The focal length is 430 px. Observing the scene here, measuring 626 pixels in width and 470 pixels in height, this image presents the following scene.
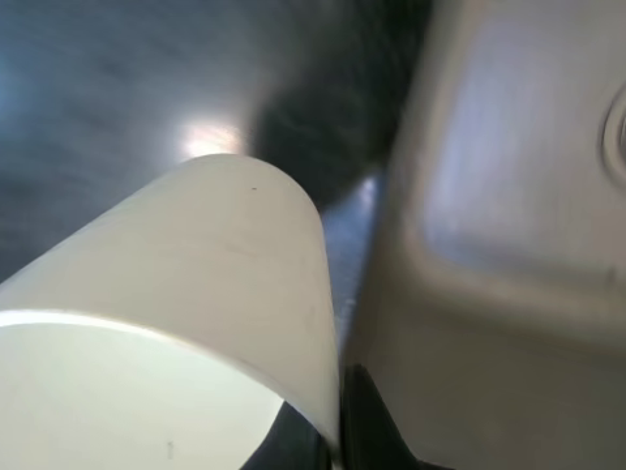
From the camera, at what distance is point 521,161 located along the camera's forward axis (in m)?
0.15

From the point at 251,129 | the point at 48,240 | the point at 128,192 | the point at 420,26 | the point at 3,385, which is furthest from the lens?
the point at 48,240

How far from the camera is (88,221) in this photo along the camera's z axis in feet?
0.64

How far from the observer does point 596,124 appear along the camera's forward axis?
14.3 centimetres

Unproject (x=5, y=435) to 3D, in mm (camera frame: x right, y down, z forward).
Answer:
(-60, 39, 87)

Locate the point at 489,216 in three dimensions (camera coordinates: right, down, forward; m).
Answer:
(0.070, -0.007, 0.165)

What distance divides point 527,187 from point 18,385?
16.3 cm

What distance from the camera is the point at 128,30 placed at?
0.15 metres

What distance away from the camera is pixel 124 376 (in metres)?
0.10

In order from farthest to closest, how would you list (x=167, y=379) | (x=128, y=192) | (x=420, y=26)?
(x=128, y=192)
(x=420, y=26)
(x=167, y=379)

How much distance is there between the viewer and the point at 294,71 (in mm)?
150

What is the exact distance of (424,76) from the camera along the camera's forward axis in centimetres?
14.5

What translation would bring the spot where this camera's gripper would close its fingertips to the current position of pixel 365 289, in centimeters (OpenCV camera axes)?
(1.8, -0.7, 9.4)

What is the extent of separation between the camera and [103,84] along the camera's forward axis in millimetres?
162

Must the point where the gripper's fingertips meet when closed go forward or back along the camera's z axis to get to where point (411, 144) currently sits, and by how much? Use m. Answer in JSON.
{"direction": "forward", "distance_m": 0.058}

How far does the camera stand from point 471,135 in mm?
152

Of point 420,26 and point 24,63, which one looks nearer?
point 420,26

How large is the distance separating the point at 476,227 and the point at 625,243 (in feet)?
0.19

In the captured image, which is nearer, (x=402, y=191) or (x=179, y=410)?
(x=179, y=410)

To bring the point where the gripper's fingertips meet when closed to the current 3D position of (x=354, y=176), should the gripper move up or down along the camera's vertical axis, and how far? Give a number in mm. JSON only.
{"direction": "up", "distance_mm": 54}

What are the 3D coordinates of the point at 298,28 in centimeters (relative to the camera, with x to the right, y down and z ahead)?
(-0.5, -6.8, 14.2)

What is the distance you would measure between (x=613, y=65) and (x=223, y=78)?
13.1 centimetres

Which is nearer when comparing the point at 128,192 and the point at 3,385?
the point at 3,385

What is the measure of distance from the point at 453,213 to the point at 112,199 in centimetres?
14.3

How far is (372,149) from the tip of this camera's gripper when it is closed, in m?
0.09

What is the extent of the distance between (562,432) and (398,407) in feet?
0.30

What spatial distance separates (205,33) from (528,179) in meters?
0.13
